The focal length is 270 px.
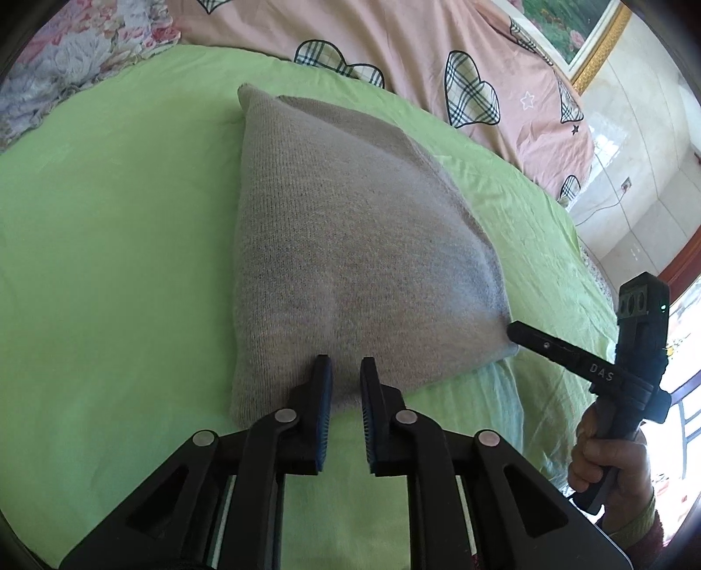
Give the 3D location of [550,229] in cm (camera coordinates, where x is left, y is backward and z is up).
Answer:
(-57.2, -58.5, 18.0)

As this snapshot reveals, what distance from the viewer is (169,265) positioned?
0.134 meters

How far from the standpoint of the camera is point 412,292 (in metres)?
0.155

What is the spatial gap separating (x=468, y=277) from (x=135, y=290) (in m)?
0.225

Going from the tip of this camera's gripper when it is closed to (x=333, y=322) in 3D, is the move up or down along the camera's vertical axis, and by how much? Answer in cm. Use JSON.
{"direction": "up", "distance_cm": 2.2}

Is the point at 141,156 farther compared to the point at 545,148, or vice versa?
the point at 545,148

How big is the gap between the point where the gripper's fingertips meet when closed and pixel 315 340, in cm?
2.4

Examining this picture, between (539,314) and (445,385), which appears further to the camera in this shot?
(539,314)

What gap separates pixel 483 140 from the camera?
56.7 centimetres

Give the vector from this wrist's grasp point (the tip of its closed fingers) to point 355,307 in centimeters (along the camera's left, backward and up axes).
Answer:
(-0.5, -0.3, 2.8)

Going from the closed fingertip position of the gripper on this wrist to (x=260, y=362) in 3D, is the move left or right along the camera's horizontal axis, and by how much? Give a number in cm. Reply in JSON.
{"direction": "left", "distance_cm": 3.4}

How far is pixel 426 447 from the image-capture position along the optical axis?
0.063 metres

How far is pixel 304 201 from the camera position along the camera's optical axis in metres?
0.138

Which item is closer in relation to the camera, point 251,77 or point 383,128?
point 383,128

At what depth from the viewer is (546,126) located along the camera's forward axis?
543mm

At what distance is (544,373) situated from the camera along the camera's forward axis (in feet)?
0.760

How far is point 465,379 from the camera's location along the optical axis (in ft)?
0.631

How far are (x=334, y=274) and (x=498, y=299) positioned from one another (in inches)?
6.47

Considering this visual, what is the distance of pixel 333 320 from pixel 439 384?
0.104 m

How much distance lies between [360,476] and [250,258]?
0.123 meters

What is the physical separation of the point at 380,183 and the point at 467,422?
183 millimetres

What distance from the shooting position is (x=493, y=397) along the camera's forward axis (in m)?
0.194

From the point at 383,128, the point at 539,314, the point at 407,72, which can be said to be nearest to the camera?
the point at 383,128

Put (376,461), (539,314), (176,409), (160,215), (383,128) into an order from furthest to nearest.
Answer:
(539,314), (383,128), (160,215), (176,409), (376,461)

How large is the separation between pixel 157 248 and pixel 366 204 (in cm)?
13.3

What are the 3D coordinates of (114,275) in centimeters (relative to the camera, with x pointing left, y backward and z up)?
(13.4, -11.3, 1.1)

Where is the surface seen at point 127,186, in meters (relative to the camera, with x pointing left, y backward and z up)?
(0.168, -0.144, 0.083)
